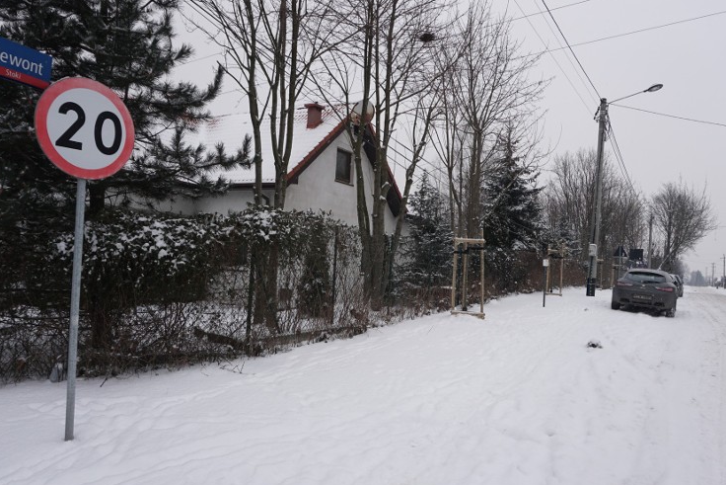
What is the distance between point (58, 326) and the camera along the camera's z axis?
200 inches

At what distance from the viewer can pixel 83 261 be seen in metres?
4.91

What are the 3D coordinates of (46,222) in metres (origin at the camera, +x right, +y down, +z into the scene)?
(-3.60, -0.22, 5.23)

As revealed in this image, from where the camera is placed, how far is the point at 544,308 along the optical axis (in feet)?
43.5

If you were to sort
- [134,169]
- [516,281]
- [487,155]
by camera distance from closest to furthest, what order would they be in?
[134,169]
[487,155]
[516,281]

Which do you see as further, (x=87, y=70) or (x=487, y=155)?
(x=487, y=155)

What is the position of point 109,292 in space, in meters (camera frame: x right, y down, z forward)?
(-2.82, 0.57, 5.05)

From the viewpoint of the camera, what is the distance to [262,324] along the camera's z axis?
654cm

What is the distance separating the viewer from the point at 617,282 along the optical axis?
13.6 m

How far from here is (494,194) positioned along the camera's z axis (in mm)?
18392

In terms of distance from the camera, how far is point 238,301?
614 cm

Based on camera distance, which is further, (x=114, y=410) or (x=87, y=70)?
(x=87, y=70)

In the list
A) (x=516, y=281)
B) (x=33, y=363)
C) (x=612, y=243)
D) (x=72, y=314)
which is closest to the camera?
(x=72, y=314)

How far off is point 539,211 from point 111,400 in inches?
706

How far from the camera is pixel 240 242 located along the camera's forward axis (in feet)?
19.8

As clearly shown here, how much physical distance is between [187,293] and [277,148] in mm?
4359

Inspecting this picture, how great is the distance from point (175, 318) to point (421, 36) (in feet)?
28.6

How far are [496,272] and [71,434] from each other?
1488 cm

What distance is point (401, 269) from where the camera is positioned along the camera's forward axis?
12396 millimetres

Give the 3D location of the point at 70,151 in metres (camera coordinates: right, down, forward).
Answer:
(-2.24, -0.69, 3.52)

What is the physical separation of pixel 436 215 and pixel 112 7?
539 inches

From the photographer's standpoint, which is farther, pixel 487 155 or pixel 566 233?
pixel 566 233

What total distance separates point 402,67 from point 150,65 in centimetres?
659
